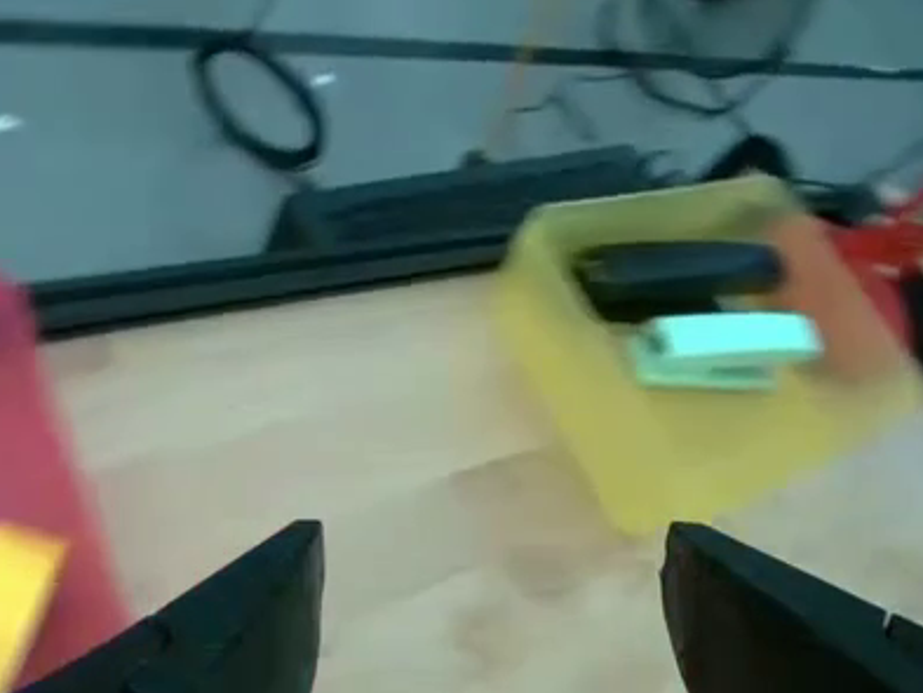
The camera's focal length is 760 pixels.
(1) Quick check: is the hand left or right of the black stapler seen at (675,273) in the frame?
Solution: left
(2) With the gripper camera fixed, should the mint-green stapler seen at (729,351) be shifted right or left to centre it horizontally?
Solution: left
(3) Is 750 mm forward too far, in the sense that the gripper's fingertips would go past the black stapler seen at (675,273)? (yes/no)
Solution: Yes
